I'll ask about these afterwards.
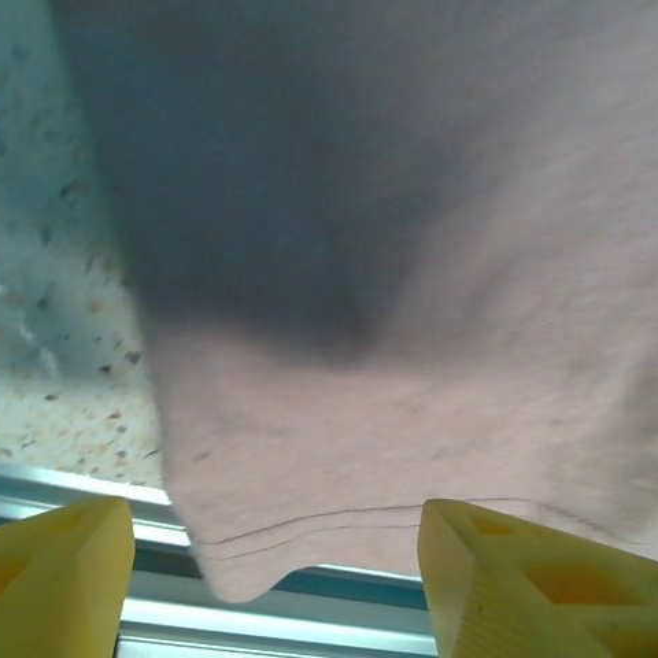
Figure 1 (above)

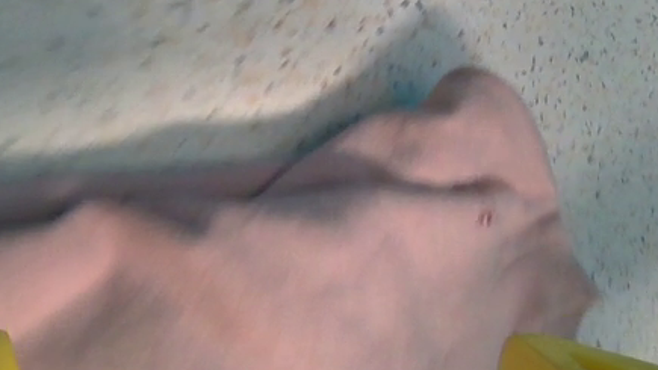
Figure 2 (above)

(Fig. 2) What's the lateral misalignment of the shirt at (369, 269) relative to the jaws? The left/right gap between the gripper fingers and the shirt at (369, 269) measures 1.1 in right.
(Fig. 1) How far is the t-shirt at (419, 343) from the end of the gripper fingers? Distance from the claw tips to the t-shirt at (419, 343) is estimated at 2.0 in.
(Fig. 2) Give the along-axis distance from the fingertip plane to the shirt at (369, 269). The axial distance from the jaws to the shirt at (369, 269) is 2.0 in.
